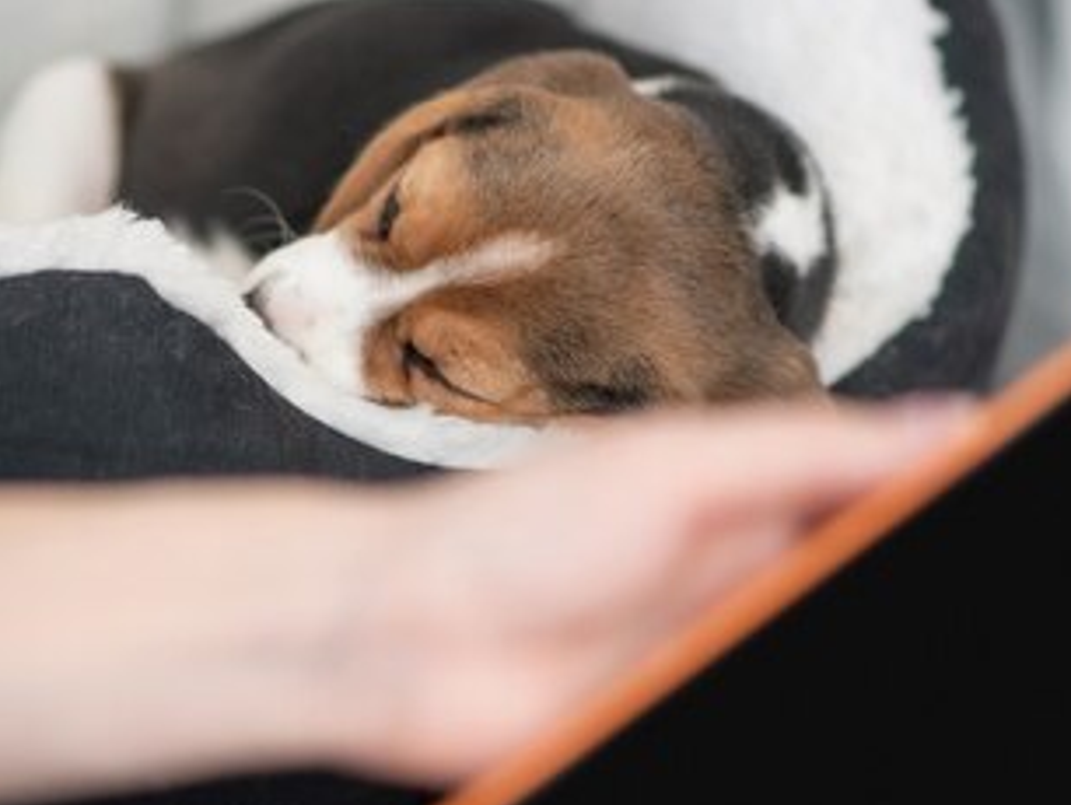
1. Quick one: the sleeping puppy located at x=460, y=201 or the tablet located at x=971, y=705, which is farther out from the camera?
the sleeping puppy
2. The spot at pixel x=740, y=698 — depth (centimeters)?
57.1 centimeters
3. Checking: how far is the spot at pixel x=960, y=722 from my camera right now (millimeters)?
565 millimeters
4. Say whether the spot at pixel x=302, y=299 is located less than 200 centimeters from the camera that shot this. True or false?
true
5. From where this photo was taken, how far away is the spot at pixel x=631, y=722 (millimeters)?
571 millimeters
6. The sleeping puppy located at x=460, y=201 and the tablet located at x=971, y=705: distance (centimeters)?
37.9 centimeters
